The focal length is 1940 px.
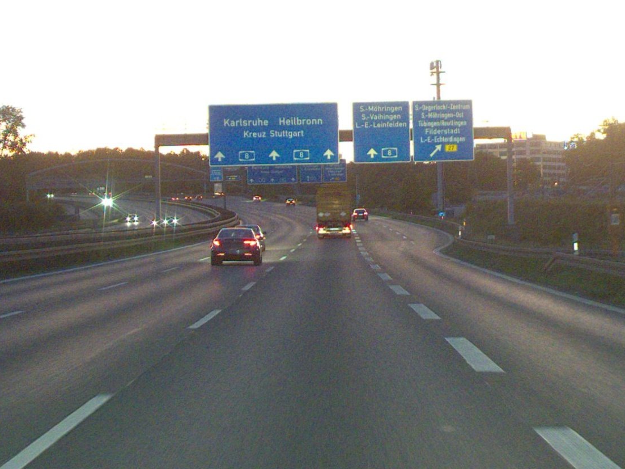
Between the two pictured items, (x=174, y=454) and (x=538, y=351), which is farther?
(x=538, y=351)

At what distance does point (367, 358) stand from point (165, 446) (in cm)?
862

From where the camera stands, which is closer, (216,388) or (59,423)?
(59,423)

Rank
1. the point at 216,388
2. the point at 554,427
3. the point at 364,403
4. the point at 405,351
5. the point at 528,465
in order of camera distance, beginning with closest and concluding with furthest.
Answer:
the point at 528,465 → the point at 554,427 → the point at 364,403 → the point at 216,388 → the point at 405,351

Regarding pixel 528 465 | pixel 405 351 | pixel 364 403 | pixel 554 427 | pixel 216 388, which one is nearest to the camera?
pixel 528 465

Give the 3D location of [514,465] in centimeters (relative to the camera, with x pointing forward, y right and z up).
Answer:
(1226, 128, -145)

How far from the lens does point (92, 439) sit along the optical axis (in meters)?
13.7

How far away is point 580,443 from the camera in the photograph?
13.5 metres

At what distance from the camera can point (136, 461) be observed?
12389 millimetres

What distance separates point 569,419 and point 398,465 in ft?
10.8

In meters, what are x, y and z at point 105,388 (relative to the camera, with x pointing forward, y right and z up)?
(17.93, -1.91, -1.40)

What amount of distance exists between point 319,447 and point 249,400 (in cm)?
354

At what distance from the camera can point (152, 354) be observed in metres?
22.5

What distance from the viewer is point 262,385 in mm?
18114

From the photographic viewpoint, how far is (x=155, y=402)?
54.1 ft

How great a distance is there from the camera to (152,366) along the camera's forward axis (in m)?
20.4

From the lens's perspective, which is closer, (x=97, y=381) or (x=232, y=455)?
(x=232, y=455)

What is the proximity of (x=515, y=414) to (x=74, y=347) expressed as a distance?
9339mm

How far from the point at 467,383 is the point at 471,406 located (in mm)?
2376

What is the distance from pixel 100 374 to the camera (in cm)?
1948

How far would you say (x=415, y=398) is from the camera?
16821mm

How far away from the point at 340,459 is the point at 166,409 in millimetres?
3402

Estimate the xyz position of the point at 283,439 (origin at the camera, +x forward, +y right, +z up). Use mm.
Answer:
(13747, -206, -1441)
